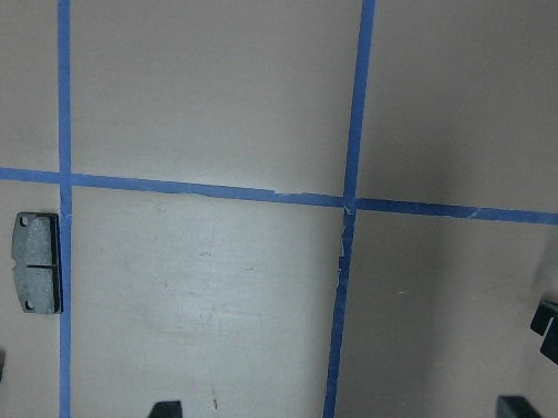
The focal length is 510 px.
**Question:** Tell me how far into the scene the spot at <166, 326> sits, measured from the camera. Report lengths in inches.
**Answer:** 17.9 in

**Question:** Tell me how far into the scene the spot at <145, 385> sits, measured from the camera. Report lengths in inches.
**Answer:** 18.2 in

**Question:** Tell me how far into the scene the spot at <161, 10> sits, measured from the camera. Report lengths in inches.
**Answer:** 16.2 in

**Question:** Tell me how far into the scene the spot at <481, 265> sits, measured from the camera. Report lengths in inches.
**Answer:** 16.8 in

